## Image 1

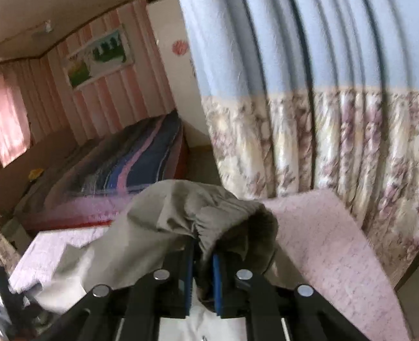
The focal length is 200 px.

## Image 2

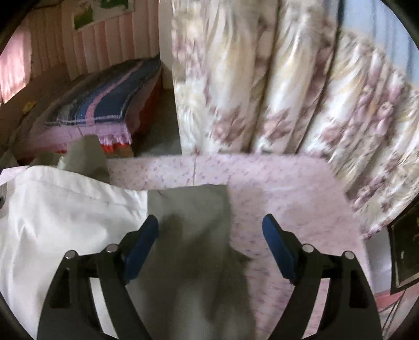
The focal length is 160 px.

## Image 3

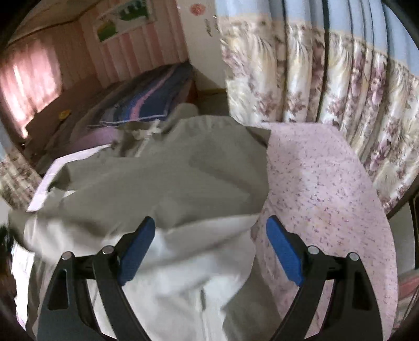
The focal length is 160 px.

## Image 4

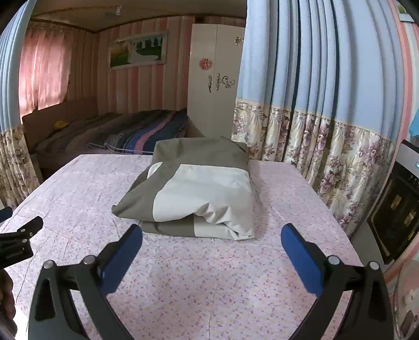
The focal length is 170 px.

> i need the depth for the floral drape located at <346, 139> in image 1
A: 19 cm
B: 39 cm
B
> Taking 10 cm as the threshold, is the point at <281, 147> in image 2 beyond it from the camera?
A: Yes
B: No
A
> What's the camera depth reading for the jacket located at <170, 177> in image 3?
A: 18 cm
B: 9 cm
A
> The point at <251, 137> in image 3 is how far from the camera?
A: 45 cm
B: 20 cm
B
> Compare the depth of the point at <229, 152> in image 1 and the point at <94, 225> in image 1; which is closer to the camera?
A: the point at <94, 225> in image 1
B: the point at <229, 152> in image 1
B
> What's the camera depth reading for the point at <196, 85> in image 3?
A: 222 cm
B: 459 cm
A
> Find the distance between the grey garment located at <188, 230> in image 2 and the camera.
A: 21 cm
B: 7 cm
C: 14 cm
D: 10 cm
C
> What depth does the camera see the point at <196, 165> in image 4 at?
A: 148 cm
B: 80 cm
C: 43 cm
C
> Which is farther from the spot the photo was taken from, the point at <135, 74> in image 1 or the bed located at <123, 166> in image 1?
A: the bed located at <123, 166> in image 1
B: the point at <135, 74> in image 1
B
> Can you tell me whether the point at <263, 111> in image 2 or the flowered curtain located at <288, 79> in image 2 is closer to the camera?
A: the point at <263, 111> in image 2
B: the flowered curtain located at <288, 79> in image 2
B
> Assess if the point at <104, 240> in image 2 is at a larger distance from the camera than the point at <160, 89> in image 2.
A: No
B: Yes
A
